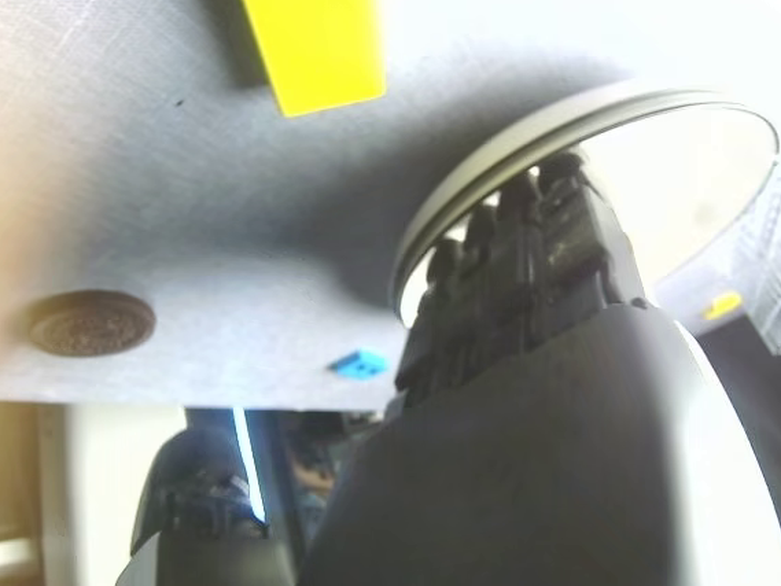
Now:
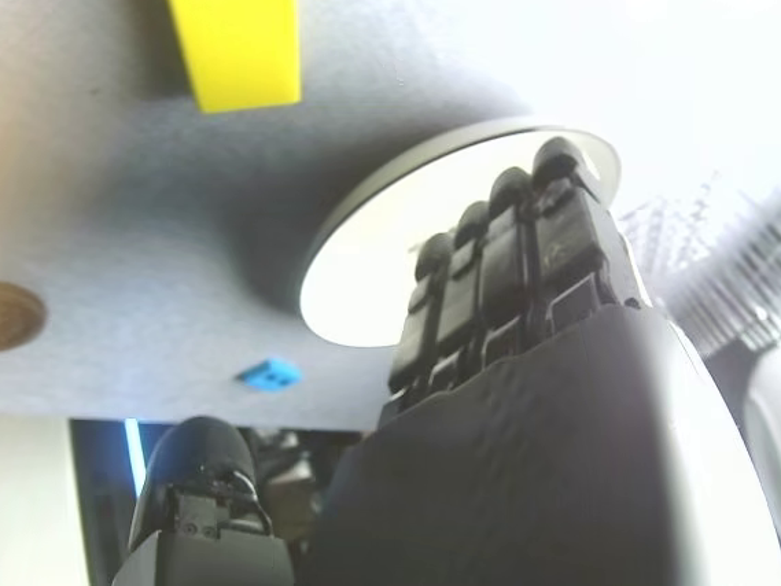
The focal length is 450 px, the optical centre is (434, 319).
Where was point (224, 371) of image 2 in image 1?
[317, 362]
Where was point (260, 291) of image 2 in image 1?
[348, 288]
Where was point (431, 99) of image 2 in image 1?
[526, 74]
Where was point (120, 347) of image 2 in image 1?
[222, 344]
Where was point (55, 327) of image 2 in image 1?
[164, 328]
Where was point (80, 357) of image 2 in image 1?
[188, 354]
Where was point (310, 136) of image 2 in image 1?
[395, 128]
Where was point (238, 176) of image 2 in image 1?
[323, 176]
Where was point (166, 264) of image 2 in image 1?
[260, 267]
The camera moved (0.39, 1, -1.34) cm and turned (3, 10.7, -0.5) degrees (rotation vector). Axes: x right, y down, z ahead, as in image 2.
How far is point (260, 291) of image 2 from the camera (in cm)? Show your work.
In image 1: (348, 288)
Lens distortion: small
Without the rotation = (348, 288) rotated by (-3, -10.7, 0.5) degrees = (257, 309)
Parallax in y = 309 − 291 = 18 px
Pixels from centre = 309 − 319 = -10 px
Depth = (focal length × move down − pixels from centre × move ahead) ÷ parallax = (450 × 1 − (-10) × (-1.34)) ÷ 18 = (450 − 13.4) ÷ 18 = 436.6 ÷ 18 = 24.3 cm
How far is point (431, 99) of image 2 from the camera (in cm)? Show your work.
In image 1: (526, 74)
Lens distortion: small
Without the rotation = (526, 74) rotated by (-3, -10.7, 0.5) degrees = (441, 109)
Parallax in x = 441 − 431 = 10 px
Pixels from centre = 441 − 434 = 7 px
Depth = (focal length × move right − pixels from centre × move ahead) ÷ parallax = (450 × 0.39 − 7 × (-1.34)) ÷ 10 = (175.5 − (-9.38)) ÷ 10 = 184.88 ÷ 10 = 18.5 cm
